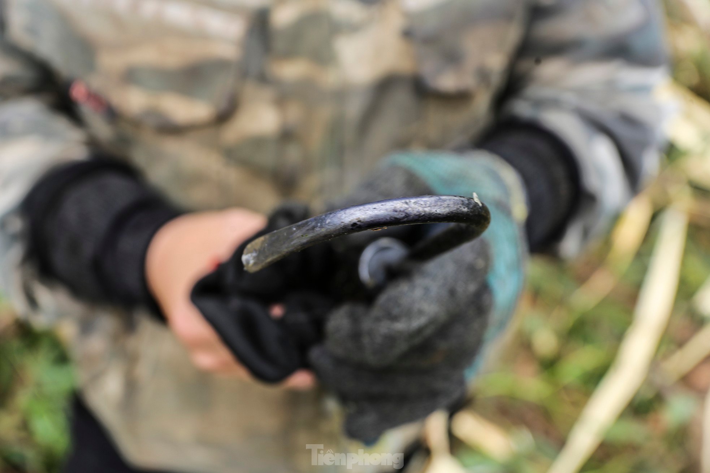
> Is the distance from the camera to the curved metal blade smaller than the distance from the camera to the spot at pixel (382, 345)?
yes
> Need depth of the spot at pixel (359, 341) from the camera.
33.6 cm
> Estimate the distance that separates the curved metal blade @ (375, 221) and the spot at pixel (382, 345).
10.6 cm
> Quick check: how far is the spot at pixel (393, 338) from the spot at pixel (359, 341)?
2.0 cm
> distance camera the spot at pixel (340, 343)
34.2 cm
> I'd like the distance from the camera to the spot at pixel (393, 338).
32.6 cm
